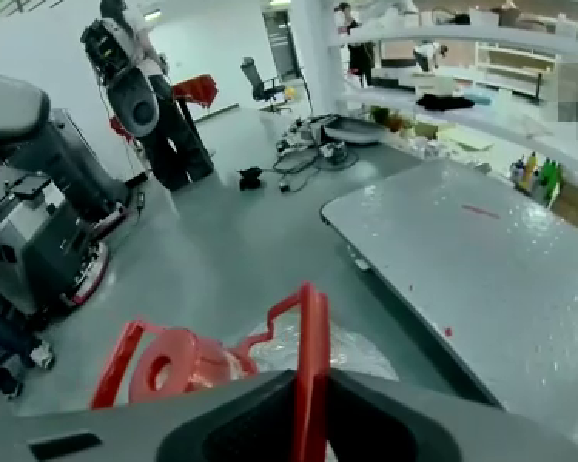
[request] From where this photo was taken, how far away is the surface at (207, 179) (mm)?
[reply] 1862 mm.
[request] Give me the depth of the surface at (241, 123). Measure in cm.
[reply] 330 cm.
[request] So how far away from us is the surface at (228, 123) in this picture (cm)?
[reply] 356 cm.
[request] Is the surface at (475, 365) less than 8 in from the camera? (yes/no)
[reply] No.
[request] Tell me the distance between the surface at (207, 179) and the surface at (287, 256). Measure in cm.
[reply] 125 cm.
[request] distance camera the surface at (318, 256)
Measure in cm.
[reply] 89 cm.
